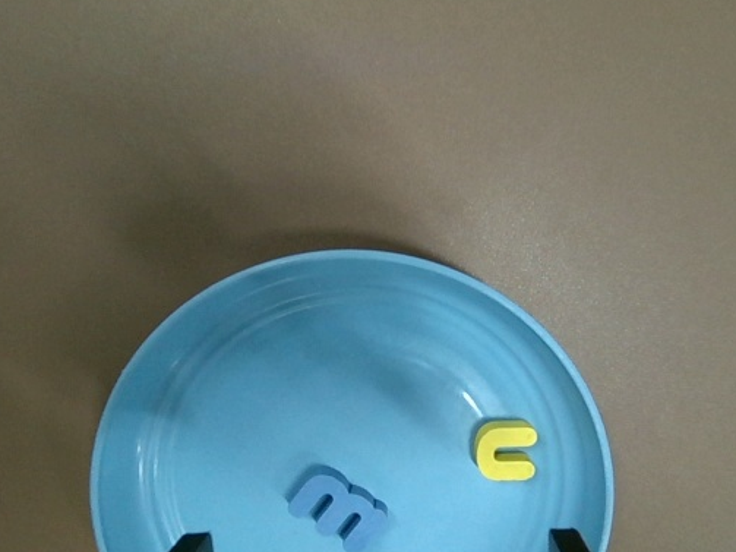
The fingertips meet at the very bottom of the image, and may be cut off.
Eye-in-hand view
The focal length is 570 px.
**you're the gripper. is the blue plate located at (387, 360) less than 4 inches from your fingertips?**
Yes.

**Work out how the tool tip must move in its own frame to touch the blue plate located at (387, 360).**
0.1 inches to the left, 1.6 inches up, 2.6 inches forward.

